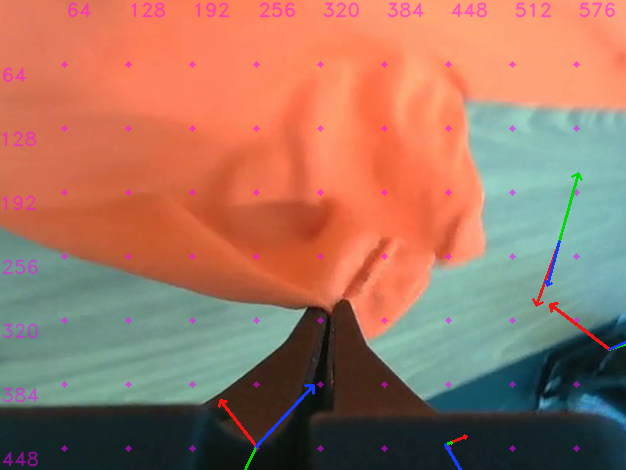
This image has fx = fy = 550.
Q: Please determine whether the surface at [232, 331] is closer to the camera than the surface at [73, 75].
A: No
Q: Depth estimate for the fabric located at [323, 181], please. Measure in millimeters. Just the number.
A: 224
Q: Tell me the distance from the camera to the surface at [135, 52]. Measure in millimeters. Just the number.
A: 170
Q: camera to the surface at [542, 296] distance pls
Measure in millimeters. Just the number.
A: 386
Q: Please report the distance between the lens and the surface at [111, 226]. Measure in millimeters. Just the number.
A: 187
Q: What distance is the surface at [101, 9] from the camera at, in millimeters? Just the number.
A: 159
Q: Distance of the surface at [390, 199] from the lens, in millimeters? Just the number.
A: 249
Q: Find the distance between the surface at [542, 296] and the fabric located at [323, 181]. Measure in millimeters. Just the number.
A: 239
